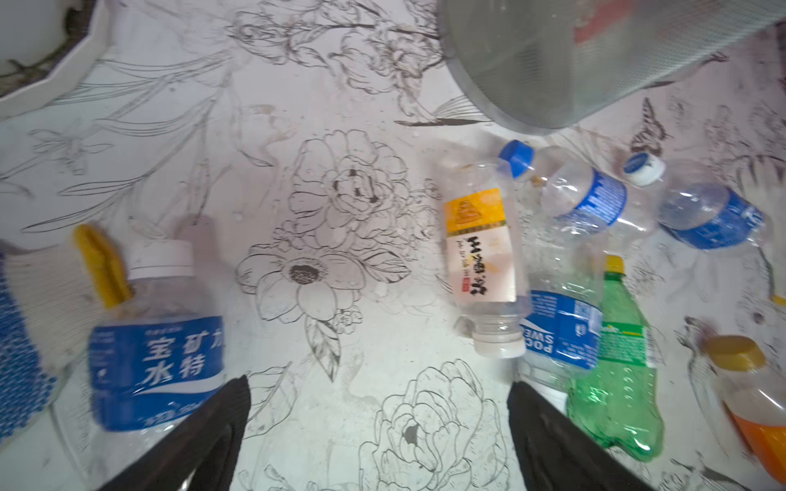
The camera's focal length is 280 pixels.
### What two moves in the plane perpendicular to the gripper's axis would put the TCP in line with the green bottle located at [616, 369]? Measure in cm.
It's 20.3 cm right and 11.0 cm down in the gripper's frame.

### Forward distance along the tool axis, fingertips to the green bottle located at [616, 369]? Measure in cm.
10.1 cm from the fingertips.

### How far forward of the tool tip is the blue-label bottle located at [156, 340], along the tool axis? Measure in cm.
Approximately 4.2 cm.

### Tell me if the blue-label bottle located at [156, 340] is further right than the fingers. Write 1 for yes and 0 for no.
0

